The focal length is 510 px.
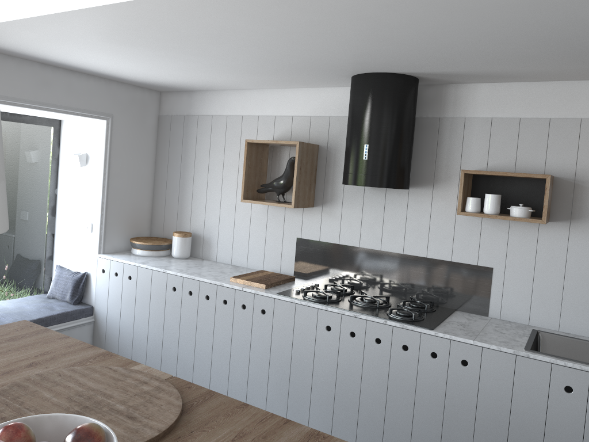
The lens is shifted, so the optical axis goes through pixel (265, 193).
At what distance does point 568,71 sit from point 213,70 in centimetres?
203

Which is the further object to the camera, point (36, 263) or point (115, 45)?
point (36, 263)

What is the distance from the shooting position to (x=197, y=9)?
2.05m

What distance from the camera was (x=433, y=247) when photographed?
10.6ft

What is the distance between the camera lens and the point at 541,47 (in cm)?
222

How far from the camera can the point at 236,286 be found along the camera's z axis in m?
3.36

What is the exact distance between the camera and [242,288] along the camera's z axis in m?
3.33

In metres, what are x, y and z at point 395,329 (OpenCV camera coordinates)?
(0.71, 0.74, 2.78)

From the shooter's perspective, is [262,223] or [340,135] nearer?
[340,135]

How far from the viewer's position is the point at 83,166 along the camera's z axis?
4.18 m

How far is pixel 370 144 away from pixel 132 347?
2358 millimetres

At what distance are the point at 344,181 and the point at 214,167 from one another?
1.36m

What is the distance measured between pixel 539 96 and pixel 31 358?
290 centimetres

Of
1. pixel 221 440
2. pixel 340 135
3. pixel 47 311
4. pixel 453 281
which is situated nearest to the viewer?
pixel 221 440

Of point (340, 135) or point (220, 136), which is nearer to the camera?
point (340, 135)

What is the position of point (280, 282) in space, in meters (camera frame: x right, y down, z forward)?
(0.11, 0.61, 3.49)

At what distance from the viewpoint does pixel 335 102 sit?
11.8ft

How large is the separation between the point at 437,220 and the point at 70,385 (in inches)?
92.9

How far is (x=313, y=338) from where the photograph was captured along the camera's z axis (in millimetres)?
3047

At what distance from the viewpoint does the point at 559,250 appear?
9.36 ft

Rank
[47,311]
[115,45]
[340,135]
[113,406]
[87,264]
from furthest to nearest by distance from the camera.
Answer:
[87,264]
[47,311]
[340,135]
[115,45]
[113,406]

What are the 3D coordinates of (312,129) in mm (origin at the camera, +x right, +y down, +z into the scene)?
(339, -469, 3695)

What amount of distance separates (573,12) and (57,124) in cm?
384
